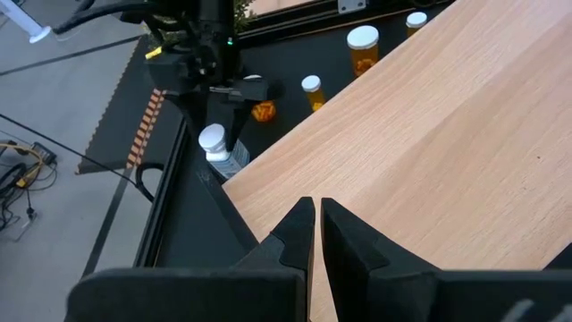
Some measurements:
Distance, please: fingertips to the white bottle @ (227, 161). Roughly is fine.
Something like 0.30m.
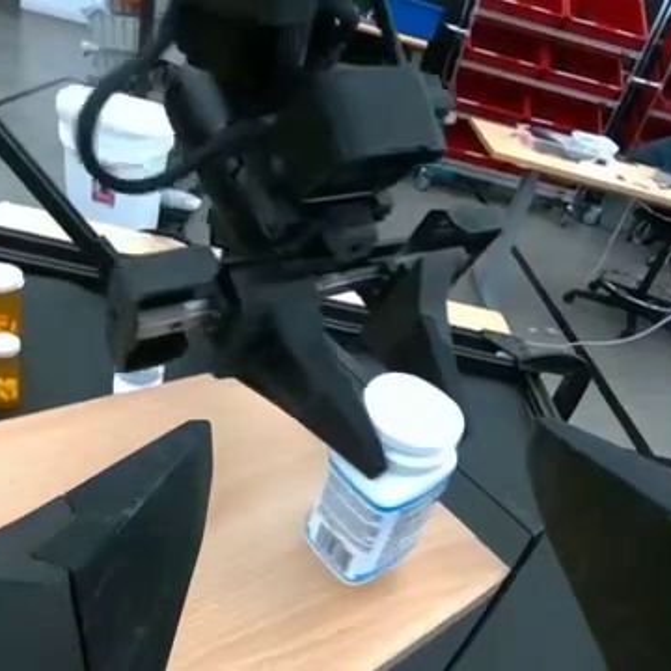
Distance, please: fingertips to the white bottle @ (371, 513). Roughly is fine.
Something like 0.13m.
